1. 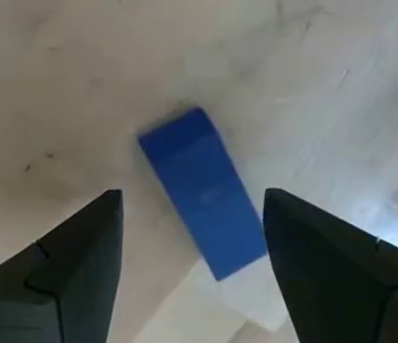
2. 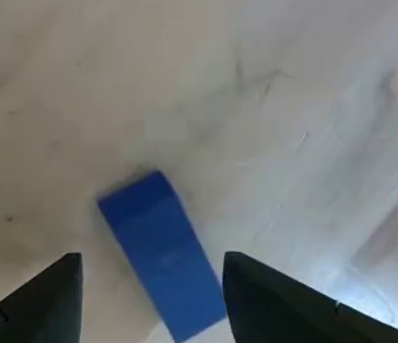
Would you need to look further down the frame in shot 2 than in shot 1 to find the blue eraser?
yes
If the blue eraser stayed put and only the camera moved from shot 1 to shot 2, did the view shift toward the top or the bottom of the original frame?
the top
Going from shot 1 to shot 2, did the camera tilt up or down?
up
